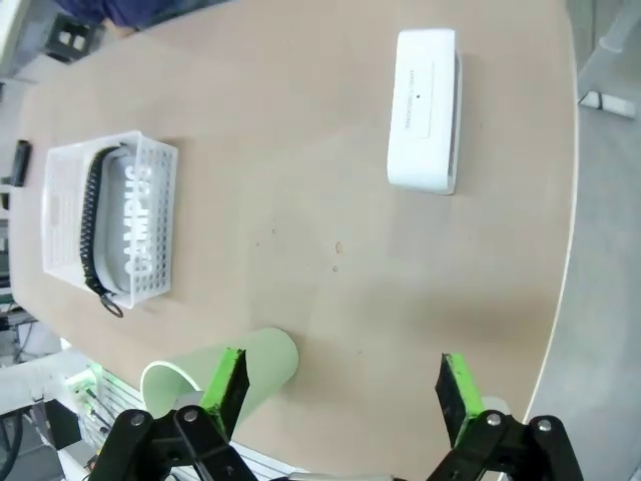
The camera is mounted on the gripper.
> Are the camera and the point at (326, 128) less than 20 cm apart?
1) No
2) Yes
1)
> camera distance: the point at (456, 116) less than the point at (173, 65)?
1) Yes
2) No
1)
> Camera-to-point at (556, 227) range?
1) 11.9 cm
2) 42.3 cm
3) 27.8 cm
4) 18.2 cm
3)
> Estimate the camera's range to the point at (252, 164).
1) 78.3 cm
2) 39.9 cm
2)
